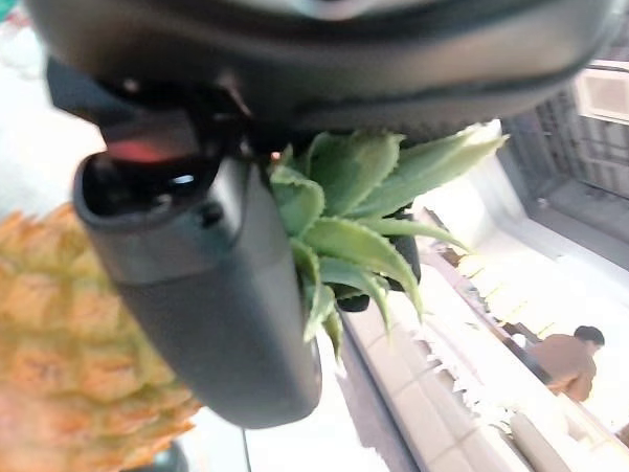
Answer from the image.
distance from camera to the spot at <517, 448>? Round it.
The depth is 104 cm.
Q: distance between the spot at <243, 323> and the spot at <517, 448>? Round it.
approx 138 cm
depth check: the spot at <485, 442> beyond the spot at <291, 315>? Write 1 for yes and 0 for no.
1
